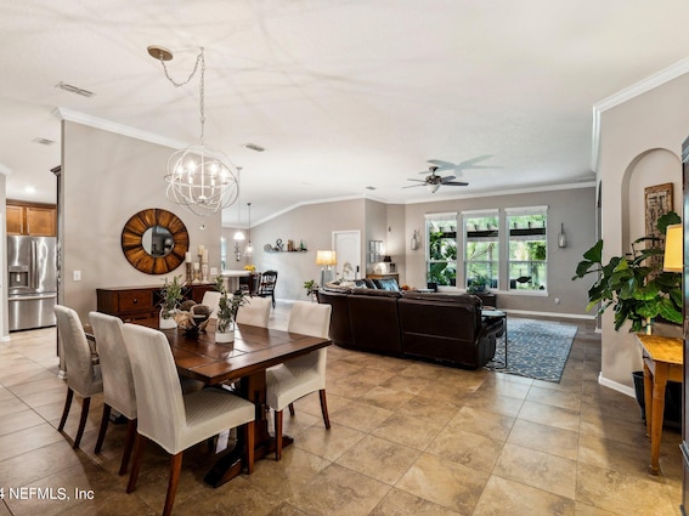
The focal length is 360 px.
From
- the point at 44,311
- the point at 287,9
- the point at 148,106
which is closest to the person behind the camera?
the point at 287,9

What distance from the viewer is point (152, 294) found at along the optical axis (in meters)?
4.41

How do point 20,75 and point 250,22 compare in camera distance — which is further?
point 20,75

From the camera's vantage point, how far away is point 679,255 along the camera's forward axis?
2.30 meters

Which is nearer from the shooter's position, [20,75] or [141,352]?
[141,352]

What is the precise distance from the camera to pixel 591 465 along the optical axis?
239cm

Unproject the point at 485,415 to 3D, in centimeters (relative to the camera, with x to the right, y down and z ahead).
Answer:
(122, 137, 313)

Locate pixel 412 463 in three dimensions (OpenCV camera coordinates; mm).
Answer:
(458, 1379, 2440)

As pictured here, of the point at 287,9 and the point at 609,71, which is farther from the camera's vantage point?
the point at 609,71

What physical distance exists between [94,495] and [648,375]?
147 inches

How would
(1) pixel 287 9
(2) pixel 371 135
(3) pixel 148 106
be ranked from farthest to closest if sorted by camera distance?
(2) pixel 371 135 > (3) pixel 148 106 > (1) pixel 287 9

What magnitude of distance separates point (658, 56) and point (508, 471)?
11.4 feet

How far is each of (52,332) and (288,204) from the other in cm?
605

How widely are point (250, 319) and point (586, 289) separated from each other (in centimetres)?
713

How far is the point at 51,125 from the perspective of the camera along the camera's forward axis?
4379 mm

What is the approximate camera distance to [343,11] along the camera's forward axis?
2416 millimetres

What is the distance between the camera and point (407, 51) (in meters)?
2.89

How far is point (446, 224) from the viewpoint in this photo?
30.9 ft

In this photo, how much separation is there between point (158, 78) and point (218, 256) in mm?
2727

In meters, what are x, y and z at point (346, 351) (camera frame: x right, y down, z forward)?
(0.04, 1.36, 5.28)

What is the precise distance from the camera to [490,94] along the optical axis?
12.0 feet

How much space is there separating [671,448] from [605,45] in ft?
10.0

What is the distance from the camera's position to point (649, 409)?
2631 mm
